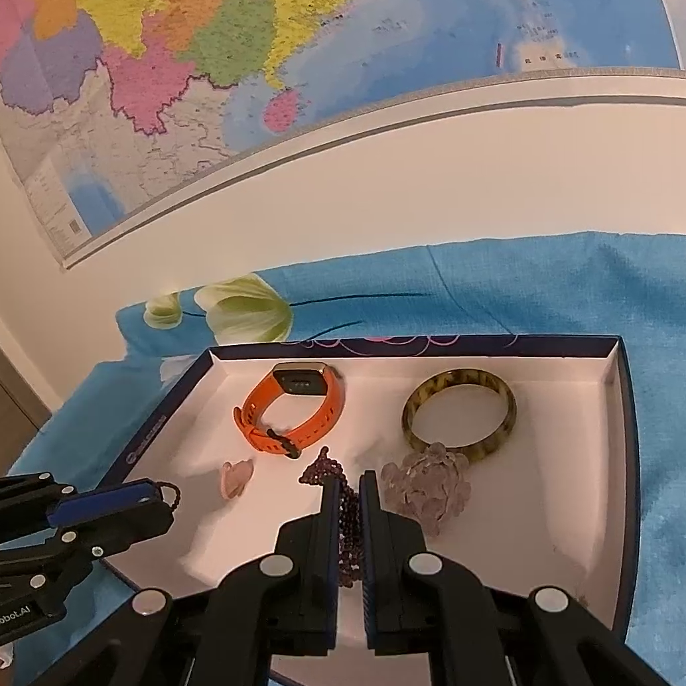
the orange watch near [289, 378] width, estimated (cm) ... 6.8
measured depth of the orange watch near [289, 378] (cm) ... 26.8
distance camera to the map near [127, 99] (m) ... 0.278
